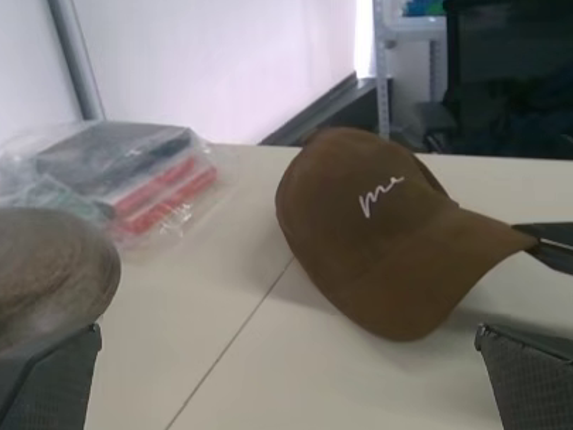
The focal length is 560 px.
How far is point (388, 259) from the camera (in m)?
0.424
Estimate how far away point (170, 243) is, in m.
0.587
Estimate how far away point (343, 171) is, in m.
0.456
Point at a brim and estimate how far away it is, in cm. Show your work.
Position in the image: (429, 269)
Edge pixels: (357, 323), (504, 223)
Span in pixels = √((504 - 357)² + (323 - 223)²) = 178 px
Real span ≈ 12.6 cm
Depth = focal length · real span / span in pixels = 560 · 12.6 / 178 = 39.6 cm
